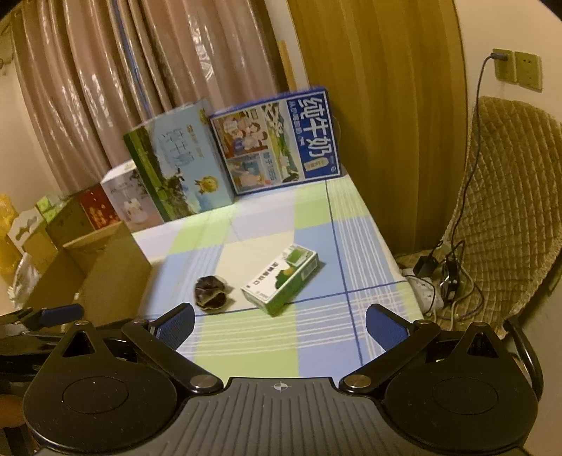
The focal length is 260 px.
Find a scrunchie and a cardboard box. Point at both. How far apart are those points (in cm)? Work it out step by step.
Scrunchie: at (213, 293), depth: about 38.1 cm
Cardboard box: at (109, 274), depth: about 37.5 cm
Gap across the image: about 18.9 cm
Depth gap = 38.1 - 37.5 = 0.6 cm
Total distance = sqrt(gap across the image^2 + depth gap^2) = sqrt(18.9^2 + 0.6^2) = 18.9 cm
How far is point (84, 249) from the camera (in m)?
0.475
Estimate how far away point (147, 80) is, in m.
1.142
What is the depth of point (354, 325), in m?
0.321
